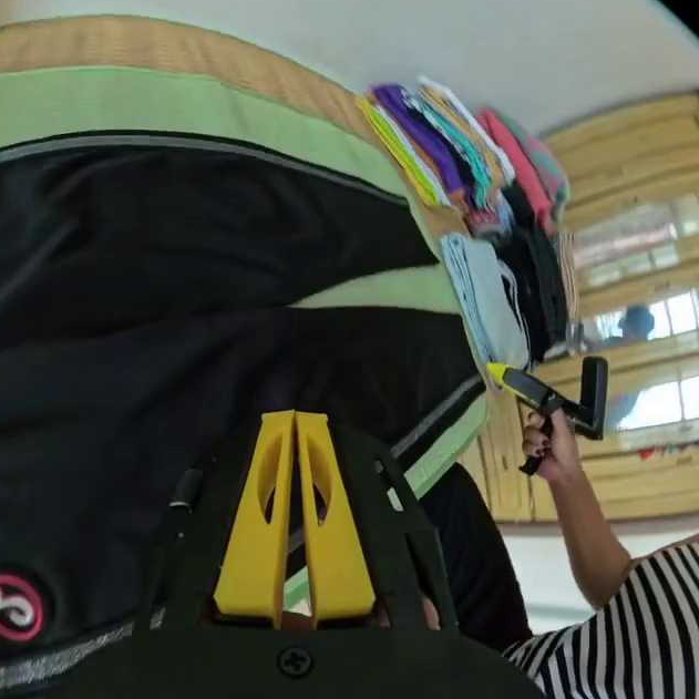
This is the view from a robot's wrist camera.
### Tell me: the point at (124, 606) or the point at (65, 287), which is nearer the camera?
point at (124, 606)

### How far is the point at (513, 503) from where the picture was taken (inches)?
66.5

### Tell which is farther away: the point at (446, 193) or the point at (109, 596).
point at (446, 193)

